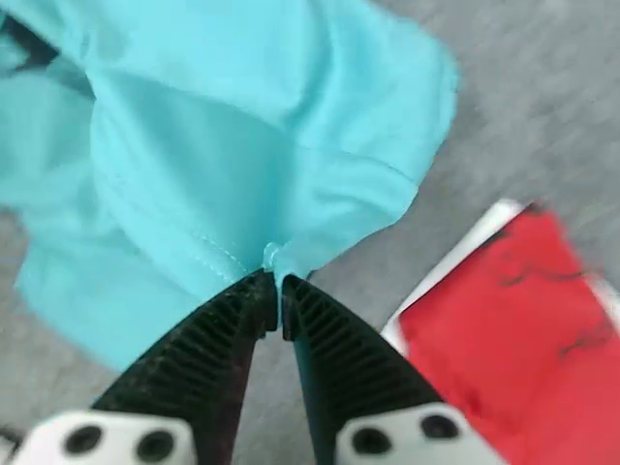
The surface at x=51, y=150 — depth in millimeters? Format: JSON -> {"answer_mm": 214}
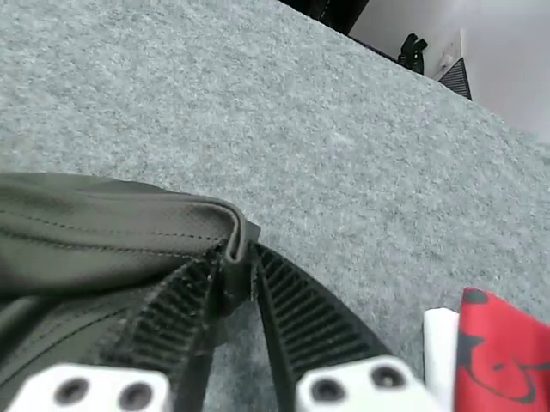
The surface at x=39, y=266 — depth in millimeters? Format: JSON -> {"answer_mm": 145}
